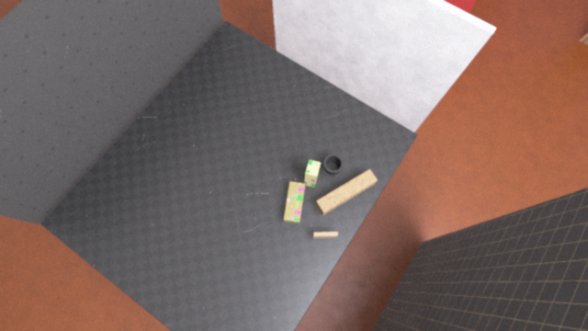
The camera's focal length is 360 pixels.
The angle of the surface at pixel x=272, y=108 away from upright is 90°.
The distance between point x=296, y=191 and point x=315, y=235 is 11.8 cm.
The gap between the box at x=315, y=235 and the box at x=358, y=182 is 4.6 cm.
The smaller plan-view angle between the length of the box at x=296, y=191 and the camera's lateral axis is 81°.
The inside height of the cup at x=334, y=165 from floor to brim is 3.9 cm.
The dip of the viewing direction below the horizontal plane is 72°.
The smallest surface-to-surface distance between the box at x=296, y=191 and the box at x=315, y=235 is 4.2 cm.
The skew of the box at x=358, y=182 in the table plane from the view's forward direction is 59°.
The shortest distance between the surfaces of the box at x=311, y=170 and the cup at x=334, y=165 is 1.8 cm.
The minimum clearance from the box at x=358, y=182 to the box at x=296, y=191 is 3.3 cm.
